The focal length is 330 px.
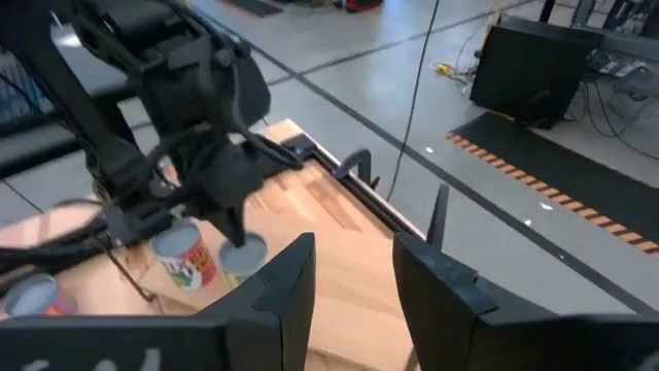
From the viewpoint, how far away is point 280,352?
60 mm

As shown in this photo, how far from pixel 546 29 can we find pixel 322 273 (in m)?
2.393

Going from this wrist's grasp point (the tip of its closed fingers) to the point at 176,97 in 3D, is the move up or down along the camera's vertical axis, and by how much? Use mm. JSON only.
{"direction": "up", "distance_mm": 94}

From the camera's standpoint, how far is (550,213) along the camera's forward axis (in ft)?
5.687

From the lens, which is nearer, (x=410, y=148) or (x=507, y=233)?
(x=507, y=233)

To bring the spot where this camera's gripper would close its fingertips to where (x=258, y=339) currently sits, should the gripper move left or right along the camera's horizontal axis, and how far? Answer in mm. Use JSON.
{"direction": "left", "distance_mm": 20}

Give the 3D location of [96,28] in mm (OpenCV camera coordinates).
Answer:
(-183, -127, 265)

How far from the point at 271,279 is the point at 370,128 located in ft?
7.980

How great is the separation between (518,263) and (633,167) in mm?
1122

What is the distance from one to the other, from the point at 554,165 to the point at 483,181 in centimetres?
47.9

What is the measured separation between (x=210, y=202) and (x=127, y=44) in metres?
0.157

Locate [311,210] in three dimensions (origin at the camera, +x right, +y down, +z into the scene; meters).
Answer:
(-0.030, 0.044, 0.655)

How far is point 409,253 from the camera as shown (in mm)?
91

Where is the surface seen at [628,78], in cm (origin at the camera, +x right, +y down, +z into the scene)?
(205.1, -74.1, 226.3)

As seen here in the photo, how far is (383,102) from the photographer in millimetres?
2709

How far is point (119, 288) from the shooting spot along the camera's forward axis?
1.789 ft

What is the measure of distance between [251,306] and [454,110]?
2.736 meters

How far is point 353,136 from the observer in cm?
238.3

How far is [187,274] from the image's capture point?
18.41 inches

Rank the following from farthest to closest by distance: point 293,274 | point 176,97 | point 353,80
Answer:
1. point 353,80
2. point 176,97
3. point 293,274

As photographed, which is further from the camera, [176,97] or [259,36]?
[259,36]

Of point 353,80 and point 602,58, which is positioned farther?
point 353,80

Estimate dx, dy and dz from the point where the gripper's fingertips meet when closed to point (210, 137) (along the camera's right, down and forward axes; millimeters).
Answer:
(-115, -64, 193)

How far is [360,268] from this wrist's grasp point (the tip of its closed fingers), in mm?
408

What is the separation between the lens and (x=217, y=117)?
273 millimetres

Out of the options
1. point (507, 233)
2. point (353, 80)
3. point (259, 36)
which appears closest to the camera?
point (507, 233)

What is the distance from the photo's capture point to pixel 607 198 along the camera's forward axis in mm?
1791
